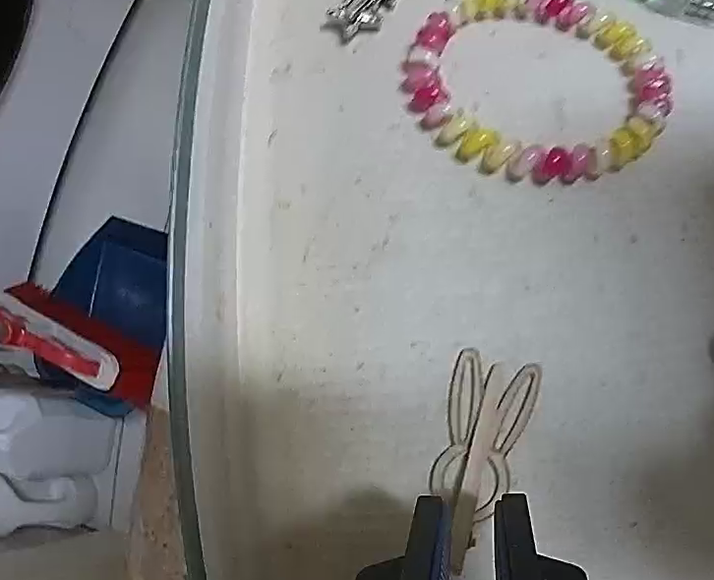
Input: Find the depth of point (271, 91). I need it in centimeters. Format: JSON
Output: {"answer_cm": 18.0}
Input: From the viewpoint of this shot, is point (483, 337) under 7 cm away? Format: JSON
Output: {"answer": false}
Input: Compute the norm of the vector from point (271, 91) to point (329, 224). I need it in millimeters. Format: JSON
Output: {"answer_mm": 50}
